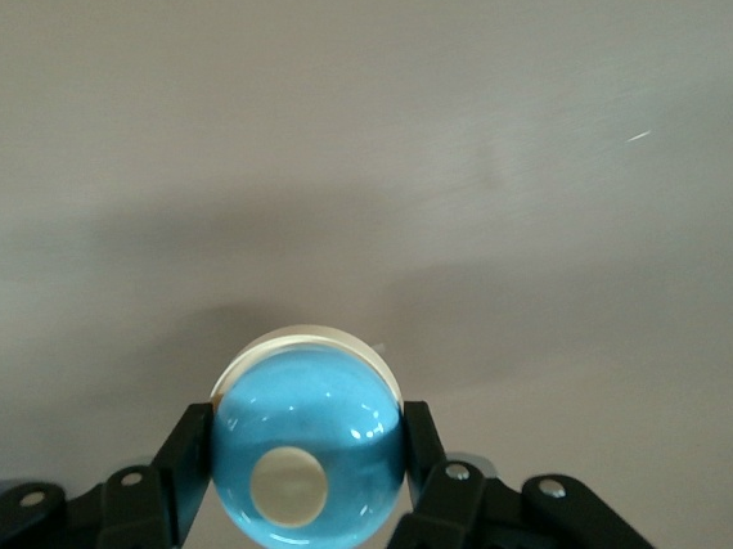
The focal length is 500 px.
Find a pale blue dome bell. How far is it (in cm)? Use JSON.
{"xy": [306, 436], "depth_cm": 13.1}
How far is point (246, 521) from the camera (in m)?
0.135
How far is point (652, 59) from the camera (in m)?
0.240
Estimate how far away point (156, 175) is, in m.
0.252
